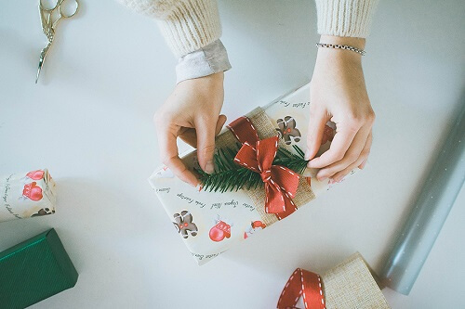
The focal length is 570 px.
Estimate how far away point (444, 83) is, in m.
0.84
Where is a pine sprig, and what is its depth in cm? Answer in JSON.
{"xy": [243, 174], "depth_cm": 70.0}
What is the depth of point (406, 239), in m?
0.82
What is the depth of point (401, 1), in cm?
82.7
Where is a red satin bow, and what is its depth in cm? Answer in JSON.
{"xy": [271, 175], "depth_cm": 69.1}
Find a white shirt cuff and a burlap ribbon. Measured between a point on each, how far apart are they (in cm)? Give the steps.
White shirt cuff: pixel (203, 62), depth ~ 69.7 cm
Burlap ribbon: pixel (259, 192), depth ~ 72.2 cm
Difference in the image plane ~ 17.6 cm
Depth difference = 72.2 - 69.7 = 2.5 cm
Straight-line distance = sqrt(difference in the image plane**2 + depth difference**2) = sqrt(17.6**2 + 2.5**2) = 17.8 cm
